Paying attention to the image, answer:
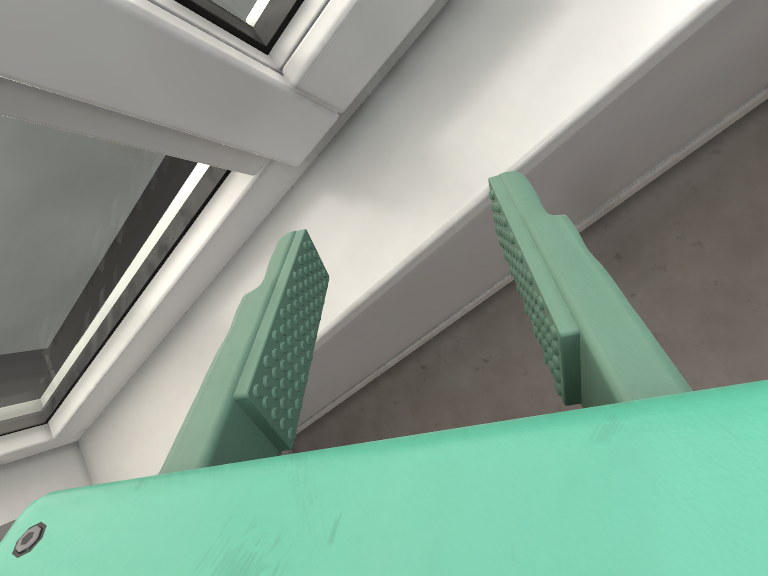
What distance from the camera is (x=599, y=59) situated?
273mm

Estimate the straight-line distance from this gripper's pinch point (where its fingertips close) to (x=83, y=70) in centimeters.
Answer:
19.2

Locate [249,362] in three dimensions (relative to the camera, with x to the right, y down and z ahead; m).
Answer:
(-0.030, 0.017, 0.091)

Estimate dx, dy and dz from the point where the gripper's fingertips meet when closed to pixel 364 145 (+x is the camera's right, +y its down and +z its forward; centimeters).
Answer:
(-2.4, -10.8, 22.9)

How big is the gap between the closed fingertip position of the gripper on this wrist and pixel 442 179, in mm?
207

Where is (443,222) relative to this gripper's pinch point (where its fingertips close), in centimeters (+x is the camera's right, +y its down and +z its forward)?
(4.4, -3.1, 19.2)

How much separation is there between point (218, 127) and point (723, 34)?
0.579 meters

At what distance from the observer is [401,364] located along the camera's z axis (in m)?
1.490

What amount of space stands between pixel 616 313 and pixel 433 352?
1.377 metres

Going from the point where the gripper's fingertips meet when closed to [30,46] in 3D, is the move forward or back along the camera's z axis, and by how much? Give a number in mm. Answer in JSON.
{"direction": "forward", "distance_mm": 42}

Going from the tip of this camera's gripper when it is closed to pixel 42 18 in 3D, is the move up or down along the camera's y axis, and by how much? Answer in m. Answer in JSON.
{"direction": "up", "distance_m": 0.096}

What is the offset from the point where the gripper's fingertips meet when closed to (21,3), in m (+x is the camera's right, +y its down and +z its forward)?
(-0.161, -0.097, 0.028)

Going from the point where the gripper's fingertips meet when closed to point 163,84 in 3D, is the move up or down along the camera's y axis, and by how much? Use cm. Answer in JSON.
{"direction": "up", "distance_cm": 9.4}

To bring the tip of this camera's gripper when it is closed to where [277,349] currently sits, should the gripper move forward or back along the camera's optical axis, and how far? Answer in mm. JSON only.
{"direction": "back", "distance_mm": 46}

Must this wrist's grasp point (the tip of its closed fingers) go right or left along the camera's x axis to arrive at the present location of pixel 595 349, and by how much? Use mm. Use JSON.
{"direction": "right", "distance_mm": 28}

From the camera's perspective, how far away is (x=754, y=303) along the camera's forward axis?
3.202 ft

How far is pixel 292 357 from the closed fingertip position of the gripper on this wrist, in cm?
6.5

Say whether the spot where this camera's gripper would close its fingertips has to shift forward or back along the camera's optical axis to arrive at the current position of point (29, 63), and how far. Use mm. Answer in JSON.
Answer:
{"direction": "forward", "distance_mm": 47}

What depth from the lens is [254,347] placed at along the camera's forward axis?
94 millimetres
